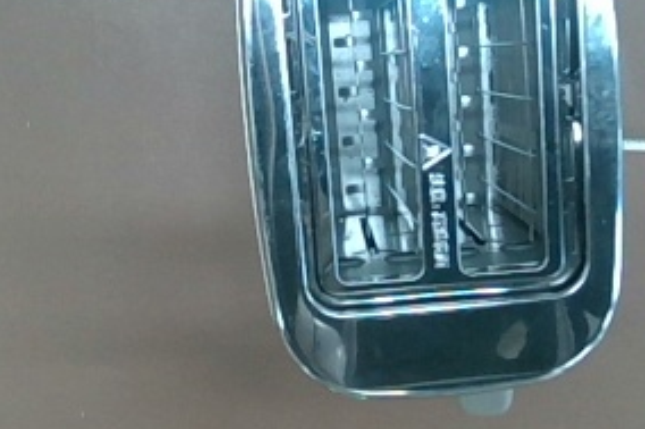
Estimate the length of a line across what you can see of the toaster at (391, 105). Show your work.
True size ≈ 15.5 cm
Opposite edges: (243, 117), (619, 88)
Size in the image = √((619 − 243)² + (117 − 88)²) = 377 px
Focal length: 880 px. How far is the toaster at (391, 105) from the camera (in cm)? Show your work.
Distance = focal length × true size / size in the image = 880 × 15.5 / 377 = 36.2 cm
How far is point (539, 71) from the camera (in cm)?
37.0
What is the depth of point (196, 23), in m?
0.537
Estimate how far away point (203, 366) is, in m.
0.567
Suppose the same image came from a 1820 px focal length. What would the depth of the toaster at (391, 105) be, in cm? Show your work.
Distance = focal length × true size / size in the image = 1820 × 15.5 / 377 = 74.8 cm
